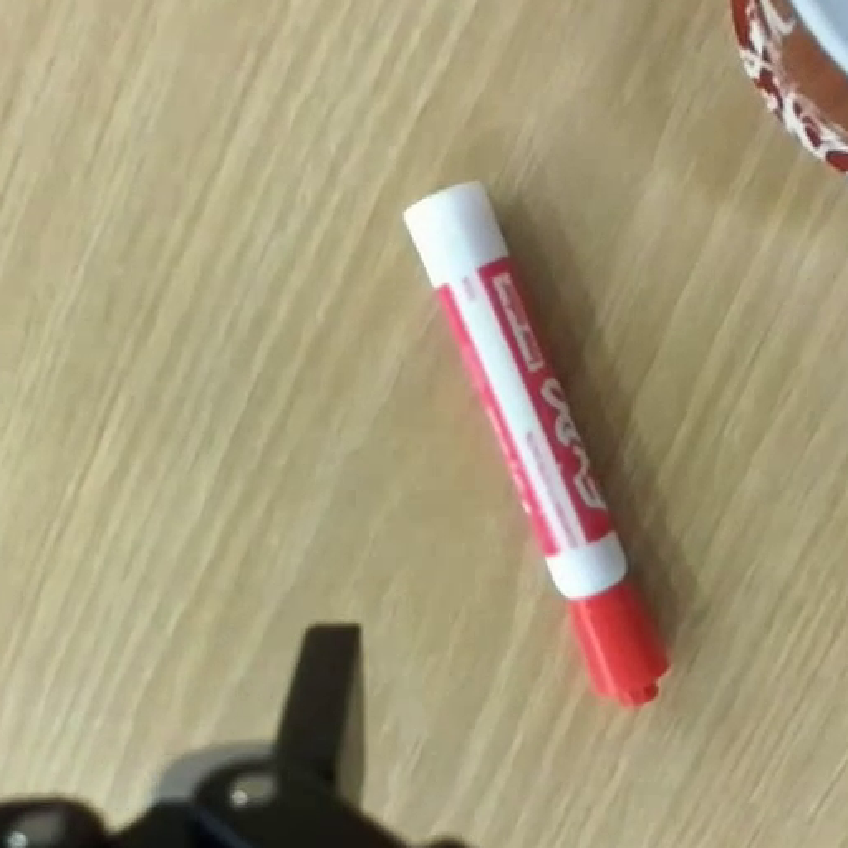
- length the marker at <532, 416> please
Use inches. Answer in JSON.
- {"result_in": 4.7}
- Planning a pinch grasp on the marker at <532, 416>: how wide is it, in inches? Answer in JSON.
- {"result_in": 0.7}
